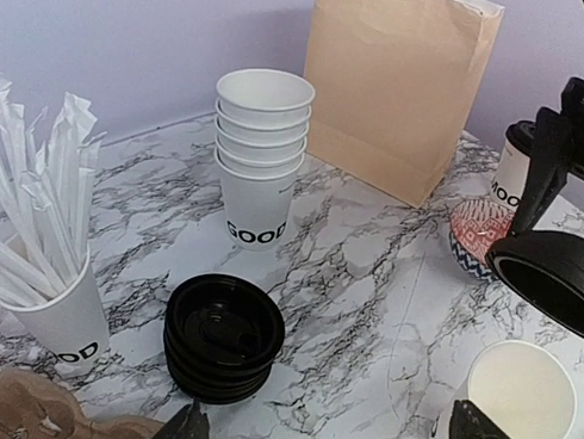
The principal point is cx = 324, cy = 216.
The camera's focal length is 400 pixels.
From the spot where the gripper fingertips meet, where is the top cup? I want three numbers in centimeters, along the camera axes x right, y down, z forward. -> (-3.6, -17.1, 26.9)
